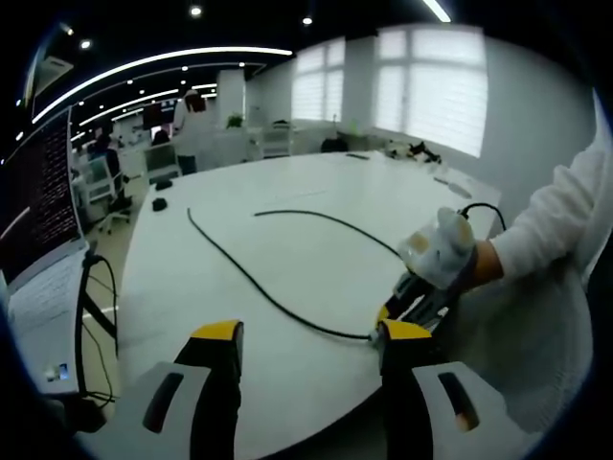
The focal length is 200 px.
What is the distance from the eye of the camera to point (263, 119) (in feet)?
16.692

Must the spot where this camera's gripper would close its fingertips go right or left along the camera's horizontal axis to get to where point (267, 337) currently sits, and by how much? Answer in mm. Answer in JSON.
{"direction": "left", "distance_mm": 64}

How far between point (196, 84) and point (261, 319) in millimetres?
6938

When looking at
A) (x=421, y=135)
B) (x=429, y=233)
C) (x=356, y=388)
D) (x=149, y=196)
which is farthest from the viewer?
(x=421, y=135)

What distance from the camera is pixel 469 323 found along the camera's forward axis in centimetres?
26.1

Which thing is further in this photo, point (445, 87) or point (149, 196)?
point (445, 87)

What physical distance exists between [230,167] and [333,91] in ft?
9.594

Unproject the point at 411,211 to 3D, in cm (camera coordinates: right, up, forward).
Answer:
(36.1, 7.0, 65.1)

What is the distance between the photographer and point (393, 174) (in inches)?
41.29

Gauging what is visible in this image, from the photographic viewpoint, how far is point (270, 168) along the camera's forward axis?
1.025 metres

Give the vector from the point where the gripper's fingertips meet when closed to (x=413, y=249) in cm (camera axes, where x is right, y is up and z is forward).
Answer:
(9.9, 4.0, 6.5)

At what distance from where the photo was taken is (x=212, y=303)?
1.010ft

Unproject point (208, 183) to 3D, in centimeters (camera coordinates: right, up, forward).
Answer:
(-45.5, 21.5, 82.1)

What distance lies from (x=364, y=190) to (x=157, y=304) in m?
0.781

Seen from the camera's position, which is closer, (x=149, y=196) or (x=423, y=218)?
(x=423, y=218)

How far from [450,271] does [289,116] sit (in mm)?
4821

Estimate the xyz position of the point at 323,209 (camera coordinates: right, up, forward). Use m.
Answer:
(0.044, 0.067, 0.625)

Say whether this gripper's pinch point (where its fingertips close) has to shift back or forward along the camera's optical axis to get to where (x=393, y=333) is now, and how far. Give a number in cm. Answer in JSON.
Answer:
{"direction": "back", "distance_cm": 2.9}

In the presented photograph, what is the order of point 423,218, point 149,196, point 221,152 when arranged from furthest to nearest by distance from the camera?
point 221,152
point 149,196
point 423,218

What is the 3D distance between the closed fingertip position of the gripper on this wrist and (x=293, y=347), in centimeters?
17.8

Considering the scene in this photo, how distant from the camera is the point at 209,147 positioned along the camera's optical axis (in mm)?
1215

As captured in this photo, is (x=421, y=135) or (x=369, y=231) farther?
(x=421, y=135)

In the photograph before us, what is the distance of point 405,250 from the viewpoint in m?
0.191

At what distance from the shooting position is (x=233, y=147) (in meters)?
1.318

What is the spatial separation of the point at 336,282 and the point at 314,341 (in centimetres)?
13.1

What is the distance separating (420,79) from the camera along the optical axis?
68.26 inches

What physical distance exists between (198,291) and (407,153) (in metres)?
1.787
